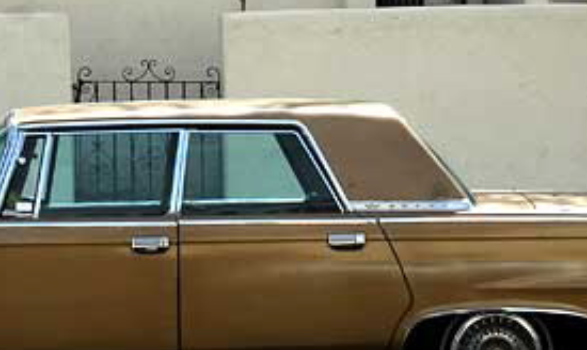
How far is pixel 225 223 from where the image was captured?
26.9 feet

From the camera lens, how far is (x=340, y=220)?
325 inches

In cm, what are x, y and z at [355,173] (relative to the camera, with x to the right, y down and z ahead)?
(28, -1, 837)

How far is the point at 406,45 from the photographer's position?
46.3 feet

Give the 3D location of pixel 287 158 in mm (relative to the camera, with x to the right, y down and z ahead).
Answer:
(-30, -74, 8394)

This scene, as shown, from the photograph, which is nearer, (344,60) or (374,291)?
(374,291)

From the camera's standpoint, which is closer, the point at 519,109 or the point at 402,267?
the point at 402,267

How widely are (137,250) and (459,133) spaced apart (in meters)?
6.50

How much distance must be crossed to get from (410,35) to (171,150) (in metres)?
6.01

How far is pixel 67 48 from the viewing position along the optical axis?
1355cm

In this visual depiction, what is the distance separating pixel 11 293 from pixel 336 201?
152cm

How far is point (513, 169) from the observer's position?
47.0 ft

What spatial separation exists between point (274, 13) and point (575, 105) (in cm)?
247

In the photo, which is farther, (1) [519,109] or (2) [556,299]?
(1) [519,109]

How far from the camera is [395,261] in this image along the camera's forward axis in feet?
27.0

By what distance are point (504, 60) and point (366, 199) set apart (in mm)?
6138

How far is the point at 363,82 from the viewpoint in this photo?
555 inches

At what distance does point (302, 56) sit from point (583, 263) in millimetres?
5897

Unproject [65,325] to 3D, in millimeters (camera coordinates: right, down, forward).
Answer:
(-1014, 670, 8068)

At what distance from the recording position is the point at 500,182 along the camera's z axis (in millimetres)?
14332

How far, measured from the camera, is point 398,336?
324 inches
